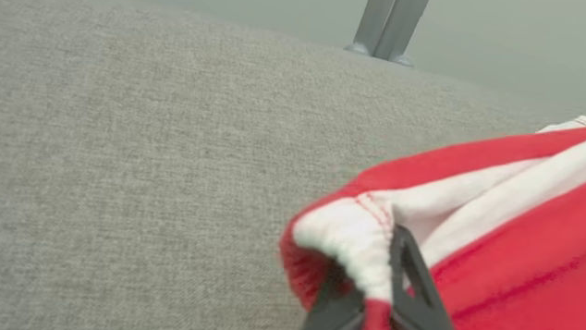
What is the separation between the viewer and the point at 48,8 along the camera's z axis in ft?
0.789

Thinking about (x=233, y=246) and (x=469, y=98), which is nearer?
(x=233, y=246)

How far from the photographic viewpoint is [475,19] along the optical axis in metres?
0.597

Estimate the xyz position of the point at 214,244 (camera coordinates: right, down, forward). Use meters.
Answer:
(-0.025, 0.026, 0.151)

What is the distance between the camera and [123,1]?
272 mm

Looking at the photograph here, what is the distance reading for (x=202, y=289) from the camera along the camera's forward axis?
13.7cm

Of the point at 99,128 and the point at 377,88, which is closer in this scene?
the point at 99,128

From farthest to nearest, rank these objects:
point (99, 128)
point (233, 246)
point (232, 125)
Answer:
point (232, 125), point (99, 128), point (233, 246)

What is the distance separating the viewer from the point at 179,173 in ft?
0.562

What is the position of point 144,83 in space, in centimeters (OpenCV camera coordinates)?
(-6.3, -3.4, 20.9)

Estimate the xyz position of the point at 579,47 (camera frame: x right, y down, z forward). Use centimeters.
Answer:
(41.6, -17.4, 62.3)

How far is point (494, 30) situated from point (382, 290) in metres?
0.625

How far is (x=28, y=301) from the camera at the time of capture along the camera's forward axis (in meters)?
0.124

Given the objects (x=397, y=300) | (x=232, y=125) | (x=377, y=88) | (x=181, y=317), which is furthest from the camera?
(x=377, y=88)

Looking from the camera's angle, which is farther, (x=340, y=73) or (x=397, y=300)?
(x=340, y=73)

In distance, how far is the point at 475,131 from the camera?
256mm

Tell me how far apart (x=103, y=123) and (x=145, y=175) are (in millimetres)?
31

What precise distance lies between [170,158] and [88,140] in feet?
0.094

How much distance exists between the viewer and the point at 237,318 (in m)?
0.132

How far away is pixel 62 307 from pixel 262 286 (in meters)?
0.055

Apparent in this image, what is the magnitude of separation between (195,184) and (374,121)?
0.106 m

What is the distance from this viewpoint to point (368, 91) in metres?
0.261

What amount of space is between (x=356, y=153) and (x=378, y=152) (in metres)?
0.013
